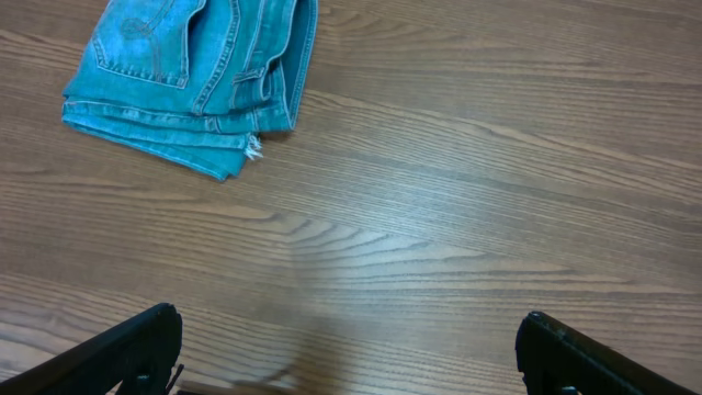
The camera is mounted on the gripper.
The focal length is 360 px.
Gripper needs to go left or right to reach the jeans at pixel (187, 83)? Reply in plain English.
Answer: To grasp the jeans at pixel (187, 83), the jaws have to slide left.
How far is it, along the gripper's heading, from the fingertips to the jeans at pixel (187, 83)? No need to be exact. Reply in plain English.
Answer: Moving straight along its axis, the tool tip reaches the level of the jeans at pixel (187, 83) after 34 cm.
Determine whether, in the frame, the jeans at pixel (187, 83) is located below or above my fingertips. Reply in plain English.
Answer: The jeans at pixel (187, 83) appears above the fingertips in the frame.
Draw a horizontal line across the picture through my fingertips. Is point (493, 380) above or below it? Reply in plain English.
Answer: Point (493, 380) appears below the fingertips in the picture.
